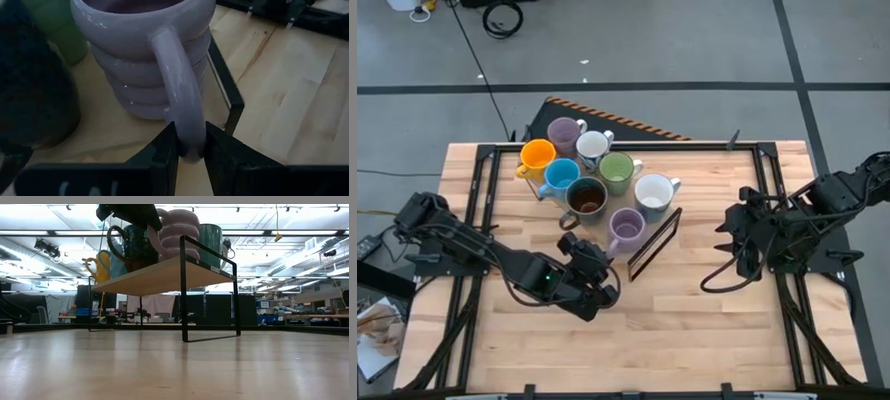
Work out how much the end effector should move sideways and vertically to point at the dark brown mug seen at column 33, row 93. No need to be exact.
Jog 4 inches left and 1 inch up.
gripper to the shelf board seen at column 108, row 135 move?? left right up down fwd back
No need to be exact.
Move 3 inches left, 1 inch down and 2 inches forward.
